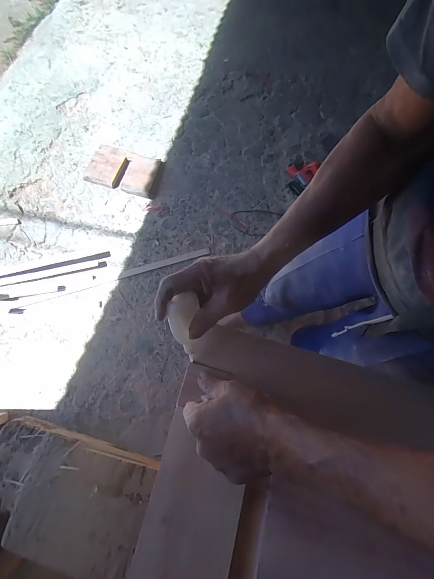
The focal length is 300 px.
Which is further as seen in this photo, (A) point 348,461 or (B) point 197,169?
(B) point 197,169

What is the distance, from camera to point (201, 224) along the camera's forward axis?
4.334 feet

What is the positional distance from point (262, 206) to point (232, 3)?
134.1 centimetres

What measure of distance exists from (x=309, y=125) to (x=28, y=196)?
139.6 cm

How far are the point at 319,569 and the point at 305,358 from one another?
225 mm

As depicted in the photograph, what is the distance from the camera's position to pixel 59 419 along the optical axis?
1034 mm

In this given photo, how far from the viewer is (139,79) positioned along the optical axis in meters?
1.492

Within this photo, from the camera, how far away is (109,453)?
42.6cm

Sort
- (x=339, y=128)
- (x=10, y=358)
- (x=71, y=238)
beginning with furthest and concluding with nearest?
(x=339, y=128), (x=71, y=238), (x=10, y=358)

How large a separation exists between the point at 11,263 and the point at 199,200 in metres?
0.832

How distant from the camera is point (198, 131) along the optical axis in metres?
1.470

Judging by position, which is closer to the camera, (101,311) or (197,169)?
(101,311)

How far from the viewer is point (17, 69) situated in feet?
4.638

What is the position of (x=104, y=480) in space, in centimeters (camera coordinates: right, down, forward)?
(-14.9, 25.2, 40.6)

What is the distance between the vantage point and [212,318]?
369 millimetres

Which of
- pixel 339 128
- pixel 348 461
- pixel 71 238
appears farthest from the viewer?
pixel 339 128

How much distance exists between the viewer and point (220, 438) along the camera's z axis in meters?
0.310

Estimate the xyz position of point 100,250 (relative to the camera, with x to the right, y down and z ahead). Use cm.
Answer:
(-48.8, -16.6, 123.4)

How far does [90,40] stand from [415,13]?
6.395 ft

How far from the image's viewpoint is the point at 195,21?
1657 mm

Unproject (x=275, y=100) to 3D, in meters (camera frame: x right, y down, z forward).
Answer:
(0.308, -1.001, 1.570)

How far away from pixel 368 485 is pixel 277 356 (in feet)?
0.657
